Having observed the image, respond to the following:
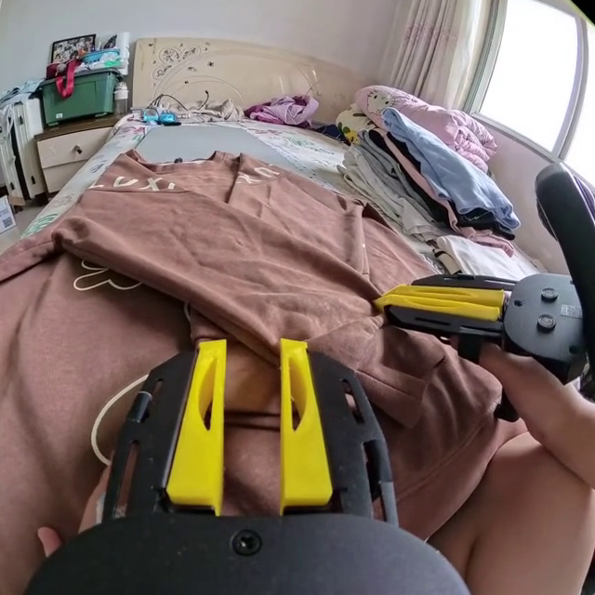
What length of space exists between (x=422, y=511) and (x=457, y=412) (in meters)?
0.089

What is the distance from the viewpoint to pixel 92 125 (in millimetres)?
993

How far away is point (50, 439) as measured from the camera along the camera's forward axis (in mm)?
87

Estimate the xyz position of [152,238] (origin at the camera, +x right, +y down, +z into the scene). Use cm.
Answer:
(-15.6, -7.0, 25.6)

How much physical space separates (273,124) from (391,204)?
132.2 centimetres

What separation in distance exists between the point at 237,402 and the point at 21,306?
22.8cm

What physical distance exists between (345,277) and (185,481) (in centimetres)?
24.2

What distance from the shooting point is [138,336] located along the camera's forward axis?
16.6cm

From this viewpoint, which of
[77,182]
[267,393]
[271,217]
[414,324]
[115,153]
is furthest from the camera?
[115,153]

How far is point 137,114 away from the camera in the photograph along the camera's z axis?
3.684 ft

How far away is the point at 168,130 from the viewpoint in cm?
89.8

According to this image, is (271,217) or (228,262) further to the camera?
(271,217)

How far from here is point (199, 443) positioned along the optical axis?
0.064 m

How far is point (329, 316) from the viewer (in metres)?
0.208

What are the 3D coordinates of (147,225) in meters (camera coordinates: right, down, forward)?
(-0.175, -0.092, 0.274)

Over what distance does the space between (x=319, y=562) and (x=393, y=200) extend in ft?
2.133

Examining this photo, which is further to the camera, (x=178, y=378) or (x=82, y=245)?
(x=82, y=245)

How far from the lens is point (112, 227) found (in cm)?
25.9

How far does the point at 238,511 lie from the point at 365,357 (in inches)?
4.90

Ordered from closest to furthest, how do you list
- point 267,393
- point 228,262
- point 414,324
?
point 267,393, point 414,324, point 228,262

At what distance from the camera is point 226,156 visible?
0.544 meters

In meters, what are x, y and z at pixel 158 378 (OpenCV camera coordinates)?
(-0.052, 0.030, 0.085)

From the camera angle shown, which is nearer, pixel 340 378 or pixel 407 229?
pixel 340 378
